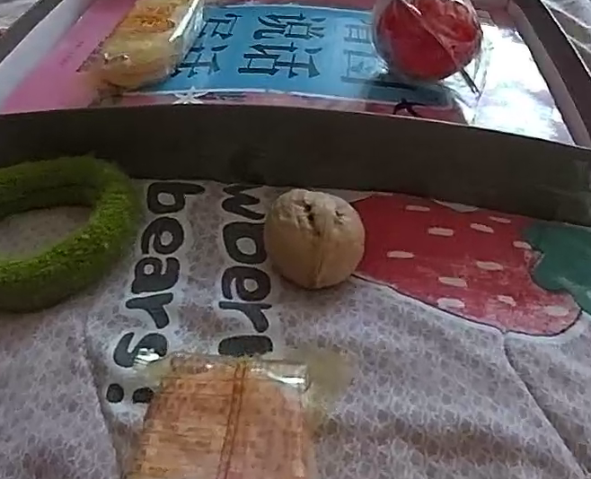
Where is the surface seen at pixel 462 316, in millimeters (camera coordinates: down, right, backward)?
(23, 53, -168)

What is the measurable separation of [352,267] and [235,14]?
0.22m

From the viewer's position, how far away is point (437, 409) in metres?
0.14

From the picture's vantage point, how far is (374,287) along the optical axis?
17.7 cm

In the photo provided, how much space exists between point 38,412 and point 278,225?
0.09m

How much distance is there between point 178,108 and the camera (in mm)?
200

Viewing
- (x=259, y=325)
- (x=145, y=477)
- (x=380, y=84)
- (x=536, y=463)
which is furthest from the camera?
(x=380, y=84)

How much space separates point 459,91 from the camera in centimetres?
26.6

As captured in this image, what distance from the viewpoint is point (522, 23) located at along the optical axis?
327 mm

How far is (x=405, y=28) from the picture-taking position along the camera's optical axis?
0.23m

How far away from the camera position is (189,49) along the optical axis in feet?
0.94

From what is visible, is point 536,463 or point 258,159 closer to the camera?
point 536,463

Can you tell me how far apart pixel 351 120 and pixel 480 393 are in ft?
0.34

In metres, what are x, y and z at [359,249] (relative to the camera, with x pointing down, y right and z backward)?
(0.003, 0.020, -0.175)

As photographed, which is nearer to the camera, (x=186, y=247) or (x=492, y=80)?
(x=186, y=247)

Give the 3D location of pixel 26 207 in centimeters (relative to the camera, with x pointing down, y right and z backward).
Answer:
(-1.8, -10.7, -20.6)

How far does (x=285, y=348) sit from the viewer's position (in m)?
0.16

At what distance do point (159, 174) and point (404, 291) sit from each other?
0.11 m

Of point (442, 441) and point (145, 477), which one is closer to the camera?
point (145, 477)

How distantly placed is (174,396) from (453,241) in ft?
0.38

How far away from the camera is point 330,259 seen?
16.9cm

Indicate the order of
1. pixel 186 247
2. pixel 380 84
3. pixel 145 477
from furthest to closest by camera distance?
pixel 380 84 > pixel 186 247 > pixel 145 477

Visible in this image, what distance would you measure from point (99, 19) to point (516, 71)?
0.851ft
